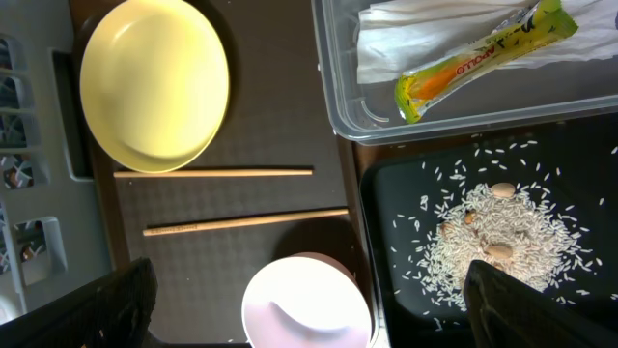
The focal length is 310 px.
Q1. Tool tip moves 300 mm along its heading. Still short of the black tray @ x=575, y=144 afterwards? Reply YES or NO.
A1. NO

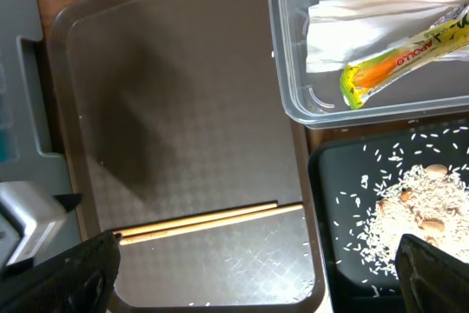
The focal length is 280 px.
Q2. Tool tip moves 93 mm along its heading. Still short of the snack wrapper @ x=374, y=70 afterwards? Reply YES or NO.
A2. YES

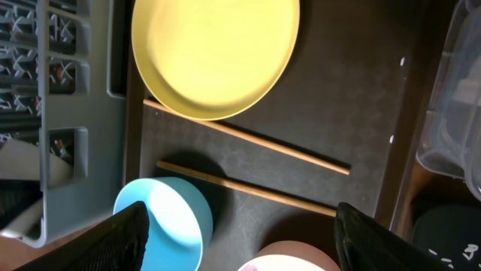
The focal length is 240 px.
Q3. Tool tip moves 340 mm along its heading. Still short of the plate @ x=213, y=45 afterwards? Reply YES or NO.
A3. NO

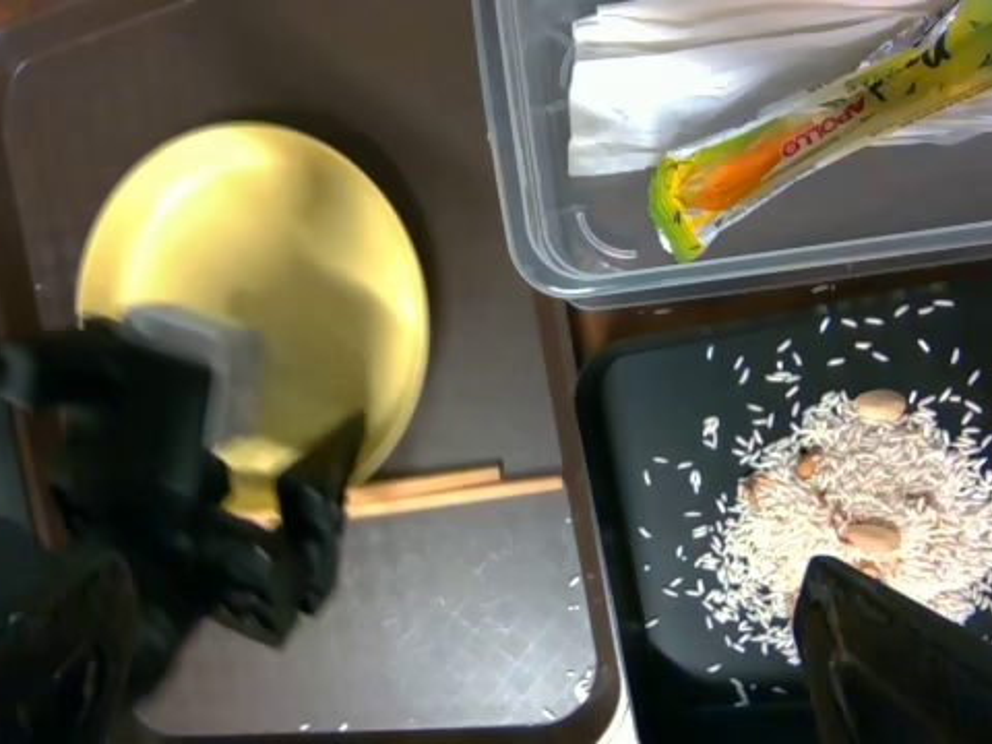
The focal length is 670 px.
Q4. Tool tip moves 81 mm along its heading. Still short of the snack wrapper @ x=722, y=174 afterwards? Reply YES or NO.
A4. YES

